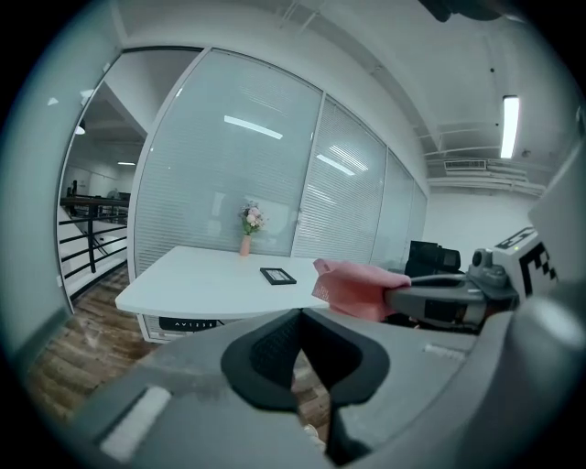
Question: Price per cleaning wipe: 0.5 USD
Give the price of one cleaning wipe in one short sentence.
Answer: One cleaning wipe costs 0.5 USD.

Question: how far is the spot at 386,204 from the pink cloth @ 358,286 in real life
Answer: Roughly 186.3 centimetres in a straight line.

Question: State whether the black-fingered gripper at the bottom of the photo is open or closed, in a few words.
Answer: It is open.

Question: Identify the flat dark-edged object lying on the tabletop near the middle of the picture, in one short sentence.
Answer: It is a black rectangular frame with a light centre.

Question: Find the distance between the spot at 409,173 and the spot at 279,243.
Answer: The distance is about 252.8 centimetres.

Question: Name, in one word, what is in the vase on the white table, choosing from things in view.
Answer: Flowers

